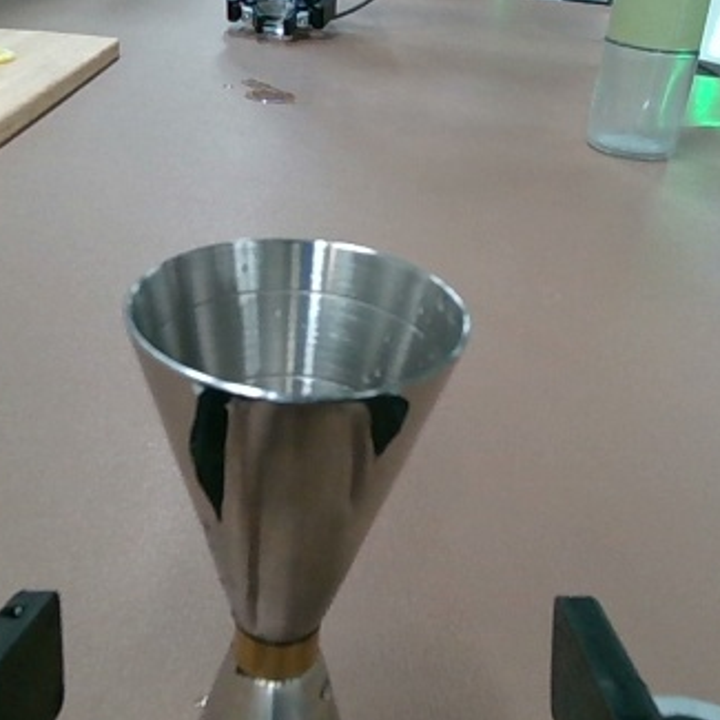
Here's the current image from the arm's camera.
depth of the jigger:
13.8 centimeters
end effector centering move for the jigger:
left by 0.1 centimeters, up by 5.3 centimeters
